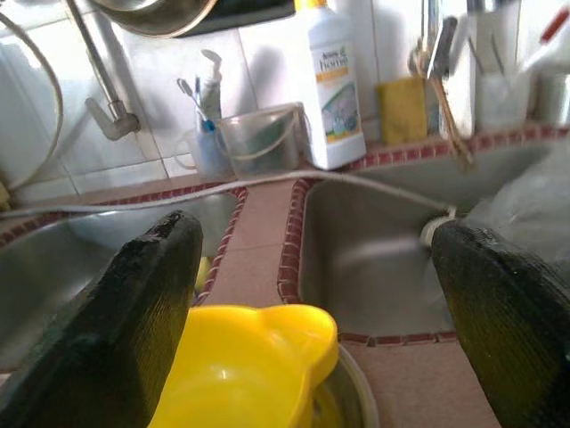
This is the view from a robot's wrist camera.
Prompt: Should the camera pan left to bring the steel bowl near 151,18 to the centre of the shot?
A) yes
B) no
Response: A) yes

Prompt: To centre the steel bowl near 151,18, which direction would be productive to pan, right or left?
A) left
B) right
Response: A) left

